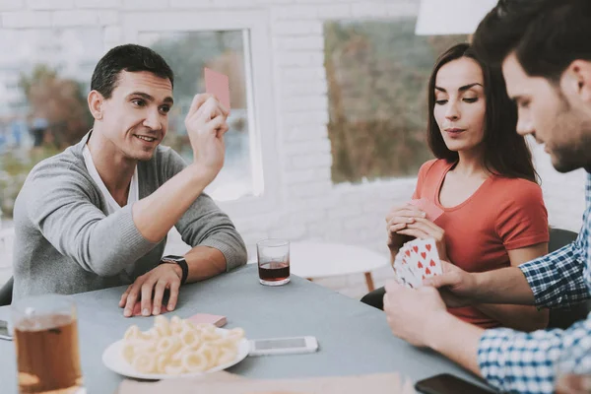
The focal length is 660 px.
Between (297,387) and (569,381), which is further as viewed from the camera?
(297,387)

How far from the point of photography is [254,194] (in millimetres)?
3594

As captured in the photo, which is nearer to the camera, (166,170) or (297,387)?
(297,387)

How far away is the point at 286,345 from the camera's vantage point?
1.25 meters

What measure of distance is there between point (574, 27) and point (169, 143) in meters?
2.54

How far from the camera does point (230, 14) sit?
11.0 feet

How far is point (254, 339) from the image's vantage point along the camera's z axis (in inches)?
51.7

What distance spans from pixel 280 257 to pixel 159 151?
701 millimetres

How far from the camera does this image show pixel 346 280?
12.0 ft

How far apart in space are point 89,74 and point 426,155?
1.97m

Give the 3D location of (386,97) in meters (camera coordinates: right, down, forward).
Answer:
(0.53, -0.58, 3.84)

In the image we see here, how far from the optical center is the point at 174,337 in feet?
3.73

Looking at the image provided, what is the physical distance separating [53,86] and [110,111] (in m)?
1.22

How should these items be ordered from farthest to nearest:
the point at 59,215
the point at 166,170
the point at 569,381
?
1. the point at 166,170
2. the point at 59,215
3. the point at 569,381

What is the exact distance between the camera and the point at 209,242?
6.22 feet

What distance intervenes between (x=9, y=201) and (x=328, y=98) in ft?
5.61

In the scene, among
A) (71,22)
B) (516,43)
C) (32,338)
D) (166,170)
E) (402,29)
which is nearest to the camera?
(32,338)

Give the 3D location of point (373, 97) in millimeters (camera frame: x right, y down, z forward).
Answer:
(448, -572, 3807)

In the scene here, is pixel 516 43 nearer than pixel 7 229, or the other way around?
pixel 516 43

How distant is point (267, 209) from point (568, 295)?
84.3 inches

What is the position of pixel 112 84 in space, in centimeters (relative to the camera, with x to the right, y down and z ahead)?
(-56, -35, 204)

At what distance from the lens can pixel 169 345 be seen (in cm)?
112

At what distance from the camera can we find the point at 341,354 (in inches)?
47.7
